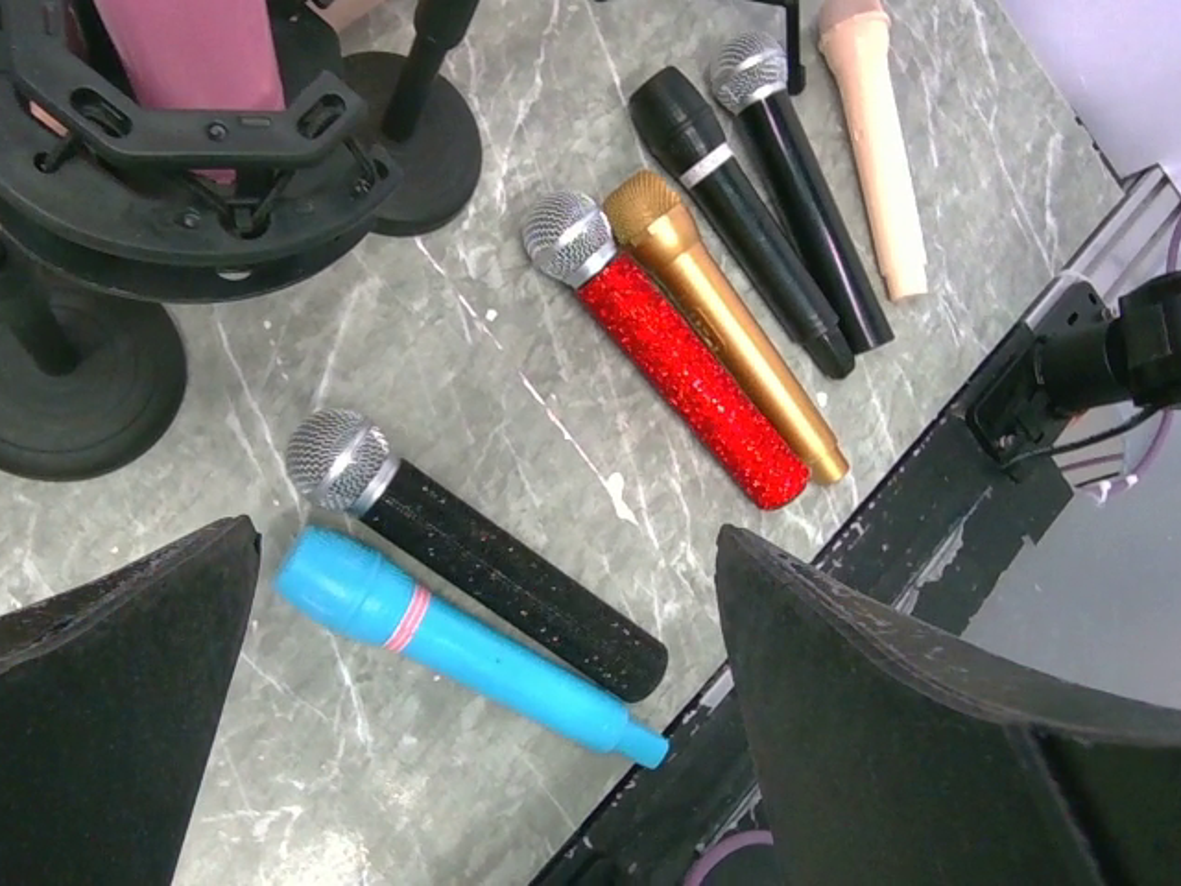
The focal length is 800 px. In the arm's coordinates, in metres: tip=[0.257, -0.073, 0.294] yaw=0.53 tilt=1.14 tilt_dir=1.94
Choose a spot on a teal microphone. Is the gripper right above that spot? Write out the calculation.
Teal microphone: at (342, 582)
Spot straight below the gripper: (329, 590)
Error right in the picture ≈ 0.006 m
Error up in the picture ≈ 0.004 m
Picture right, in the arm's axes = (cos(yaw), sin(yaw)) = (cos(0.53), sin(0.53)) = (0.863, 0.506)
Picture up, in the arm's axes = (-sin(yaw), cos(yaw)) = (-0.506, 0.863)
Move = error right × picture right + error up × picture up = 0.006 × (0.863, 0.506) + 0.004 × (-0.506, 0.863) = (0.003, 0.006) m
Target = tip + move = (0.257, -0.073) + (0.003, 0.006) = (0.260, -0.067) m
Distance to move = √(0.003² + 0.006²) = 0.007 m
Lined up (within 0.02 m)? 0.007 < 0.02, so yes
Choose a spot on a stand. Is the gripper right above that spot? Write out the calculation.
Stand: at (423, 120)
Spot straight below the gripper: (329, 590)
Error right in the picture ≈ 0.038 m
Error up in the picture ≈ 0.271 m
Picture right, in the arm's axes = (cos(yaw), sin(yaw)) = (cos(0.53), sin(0.53)) = (0.863, 0.506)
Picture up, in the arm's axes = (-sin(yaw), cos(yaw)) = (-0.506, 0.863)
Move = error right × picture right + error up × picture up = 0.038 × (0.863, 0.506) + 0.271 × (-0.506, 0.863) = (-0.104, 0.253) m
Target = tip + move = (0.257, -0.073) + (-0.104, 0.253) = (0.153, 0.180) m
Distance to move = √((-0.104)² + 0.253²) = 0.274 m
Lined up (within 0.02 m)? 0.274 ≥ 0.02, so no
